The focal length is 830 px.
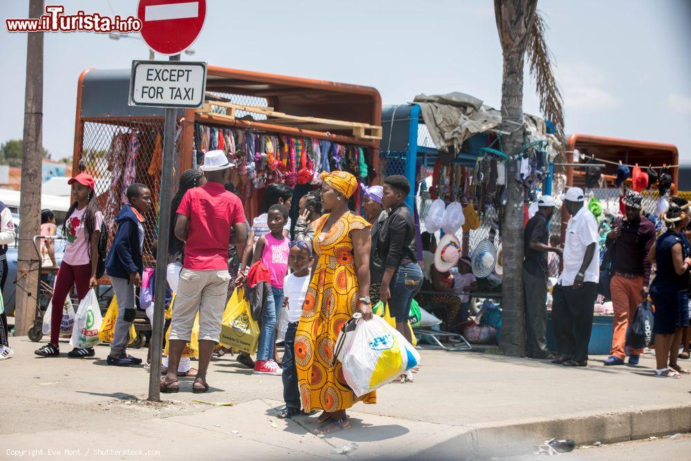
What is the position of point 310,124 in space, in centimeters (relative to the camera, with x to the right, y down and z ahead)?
(-51, -153, 1198)

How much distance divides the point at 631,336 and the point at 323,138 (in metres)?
4.95

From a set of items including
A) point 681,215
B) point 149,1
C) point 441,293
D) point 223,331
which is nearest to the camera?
point 149,1

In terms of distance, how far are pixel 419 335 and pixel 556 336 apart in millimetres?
1880

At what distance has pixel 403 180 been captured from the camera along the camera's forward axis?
8.10 meters

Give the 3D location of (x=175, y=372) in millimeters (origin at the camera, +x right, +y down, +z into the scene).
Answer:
(-1421, 1188, 6895)

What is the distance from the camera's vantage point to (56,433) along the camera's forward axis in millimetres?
5344

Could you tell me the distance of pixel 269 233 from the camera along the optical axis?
8.63 m

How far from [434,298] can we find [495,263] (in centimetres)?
115

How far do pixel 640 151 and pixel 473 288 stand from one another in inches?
241

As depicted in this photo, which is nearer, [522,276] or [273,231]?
[273,231]

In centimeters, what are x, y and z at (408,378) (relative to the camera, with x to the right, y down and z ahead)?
(62, 145, 811)

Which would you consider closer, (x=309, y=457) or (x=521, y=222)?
(x=309, y=457)

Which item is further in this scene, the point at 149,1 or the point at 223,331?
the point at 223,331

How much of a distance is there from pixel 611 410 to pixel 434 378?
199 centimetres

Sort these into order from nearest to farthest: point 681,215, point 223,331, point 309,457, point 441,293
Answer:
point 309,457, point 223,331, point 681,215, point 441,293

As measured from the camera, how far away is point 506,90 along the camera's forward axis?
449 inches

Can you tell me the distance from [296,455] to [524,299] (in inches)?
259

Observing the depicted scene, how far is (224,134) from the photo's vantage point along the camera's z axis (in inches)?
405

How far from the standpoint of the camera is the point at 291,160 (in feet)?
36.4

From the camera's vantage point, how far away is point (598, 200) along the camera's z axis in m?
14.8

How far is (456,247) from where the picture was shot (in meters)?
12.0

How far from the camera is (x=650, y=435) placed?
7250mm
